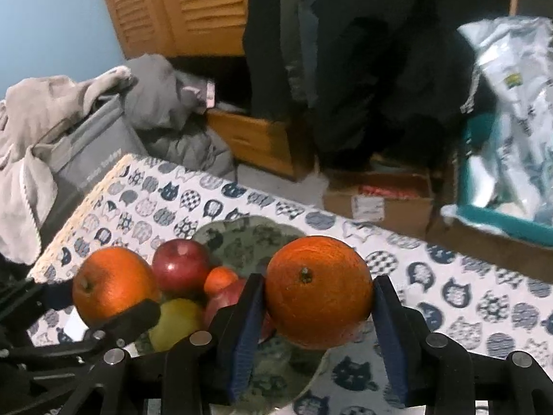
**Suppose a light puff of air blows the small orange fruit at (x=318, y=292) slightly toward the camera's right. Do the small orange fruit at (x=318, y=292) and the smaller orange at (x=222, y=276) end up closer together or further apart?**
further apart

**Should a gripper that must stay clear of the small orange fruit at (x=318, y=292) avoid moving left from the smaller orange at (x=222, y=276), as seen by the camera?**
no

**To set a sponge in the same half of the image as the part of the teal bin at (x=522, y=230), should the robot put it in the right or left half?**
right

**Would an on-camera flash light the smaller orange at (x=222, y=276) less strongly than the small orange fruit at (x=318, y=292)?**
yes

